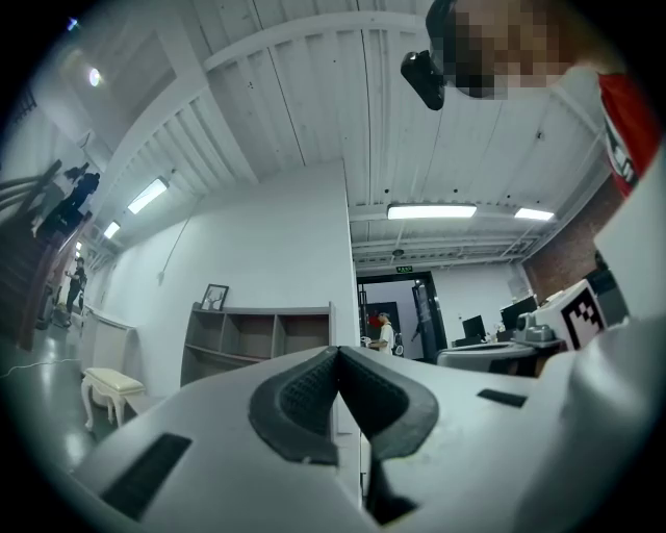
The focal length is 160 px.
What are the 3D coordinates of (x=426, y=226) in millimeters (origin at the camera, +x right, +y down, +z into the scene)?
(1495, -651, 2310)

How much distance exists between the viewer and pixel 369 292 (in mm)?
3668

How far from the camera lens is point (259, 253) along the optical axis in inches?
41.51

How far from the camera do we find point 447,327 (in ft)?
8.544

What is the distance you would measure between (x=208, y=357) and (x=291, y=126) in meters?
2.002

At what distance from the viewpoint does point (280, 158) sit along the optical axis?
4.860 ft

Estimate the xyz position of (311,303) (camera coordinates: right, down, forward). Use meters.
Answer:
(-0.121, 0.199, 0.818)

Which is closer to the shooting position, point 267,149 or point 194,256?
point 194,256

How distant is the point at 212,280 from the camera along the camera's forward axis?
1.015m

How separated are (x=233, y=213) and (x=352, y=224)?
5.356ft

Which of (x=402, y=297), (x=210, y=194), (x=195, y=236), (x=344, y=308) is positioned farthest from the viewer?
(x=402, y=297)

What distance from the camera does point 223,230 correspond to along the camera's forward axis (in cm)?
128.1

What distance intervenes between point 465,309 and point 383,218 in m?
2.696

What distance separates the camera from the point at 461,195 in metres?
1.740

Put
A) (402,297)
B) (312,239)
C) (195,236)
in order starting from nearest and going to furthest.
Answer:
(312,239) < (195,236) < (402,297)

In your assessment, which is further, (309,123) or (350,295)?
(309,123)

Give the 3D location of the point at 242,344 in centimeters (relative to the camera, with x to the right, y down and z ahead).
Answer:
(-51.2, 43.7, 75.5)

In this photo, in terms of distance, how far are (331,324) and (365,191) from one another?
1.767 m

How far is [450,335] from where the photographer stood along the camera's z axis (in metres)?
2.518

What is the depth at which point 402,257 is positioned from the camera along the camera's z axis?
316.4 cm

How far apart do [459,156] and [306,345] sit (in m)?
2.363

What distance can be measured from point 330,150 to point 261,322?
1.688 meters

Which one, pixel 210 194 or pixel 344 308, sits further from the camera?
pixel 210 194
